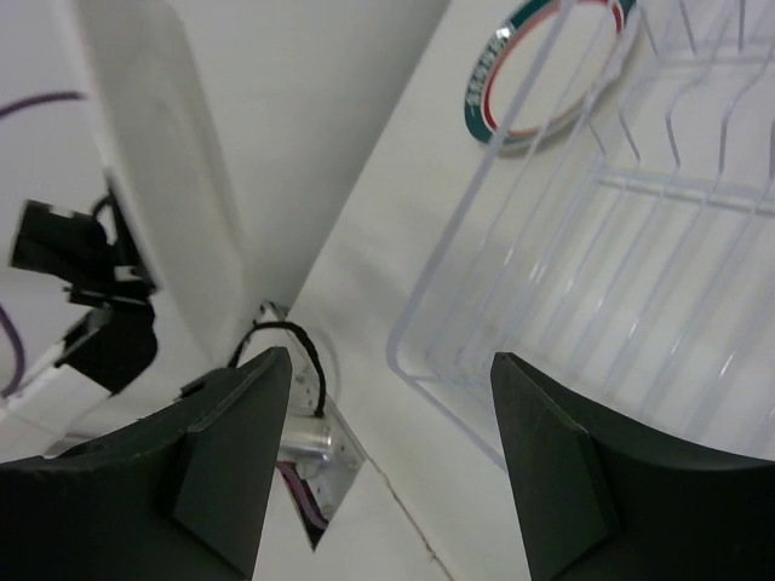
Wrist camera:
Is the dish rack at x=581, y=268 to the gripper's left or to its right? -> right
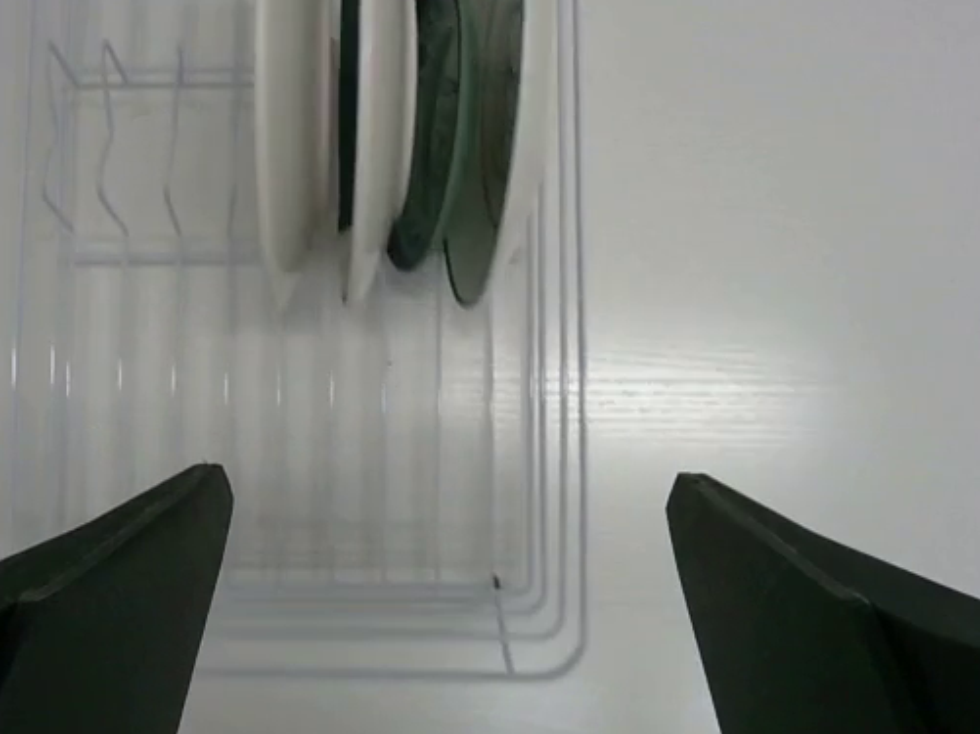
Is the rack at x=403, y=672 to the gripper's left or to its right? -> left
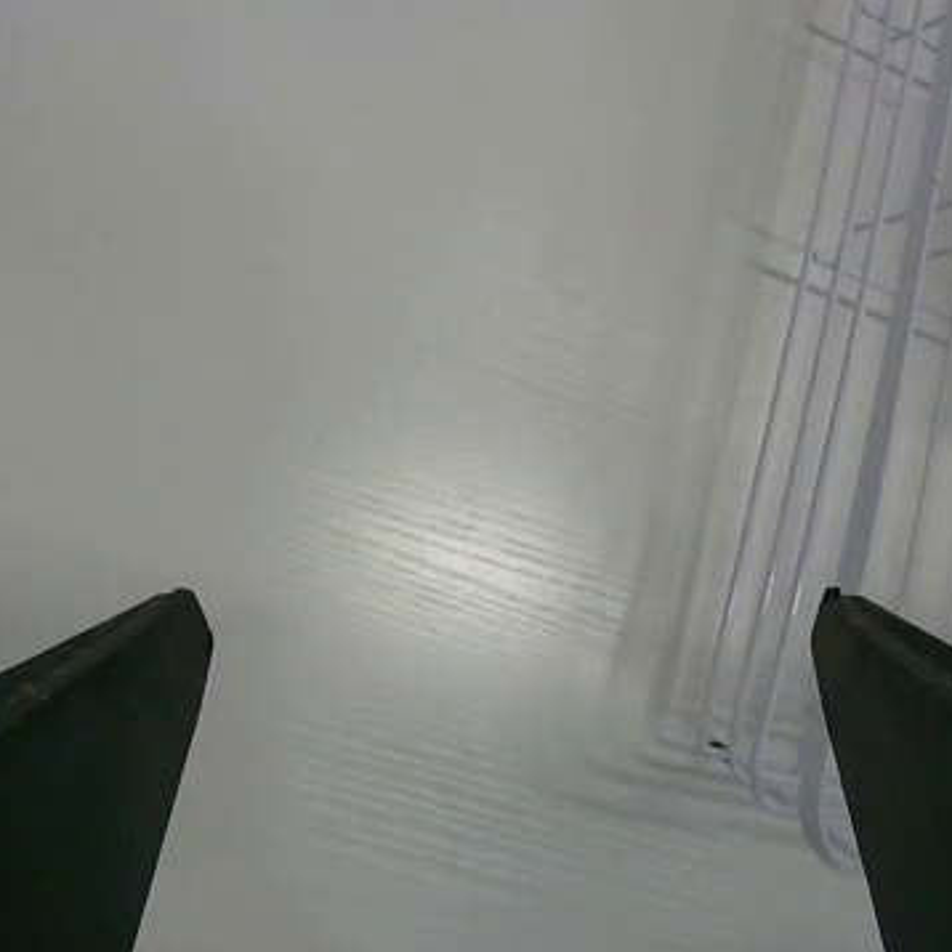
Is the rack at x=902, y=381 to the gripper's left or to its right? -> right
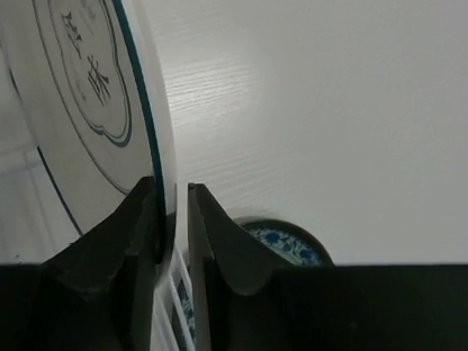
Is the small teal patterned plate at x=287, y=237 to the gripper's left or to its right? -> right
